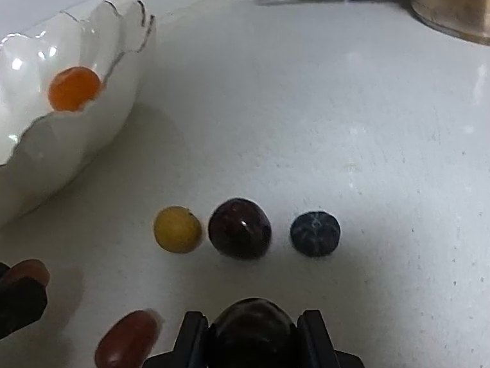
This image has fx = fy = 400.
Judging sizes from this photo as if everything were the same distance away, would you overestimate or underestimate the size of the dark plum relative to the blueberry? Overestimate
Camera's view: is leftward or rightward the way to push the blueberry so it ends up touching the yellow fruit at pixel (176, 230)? Leftward
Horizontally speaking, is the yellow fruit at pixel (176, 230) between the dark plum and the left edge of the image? Yes
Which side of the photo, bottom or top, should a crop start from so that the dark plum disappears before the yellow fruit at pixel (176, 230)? Bottom
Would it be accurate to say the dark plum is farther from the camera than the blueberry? No
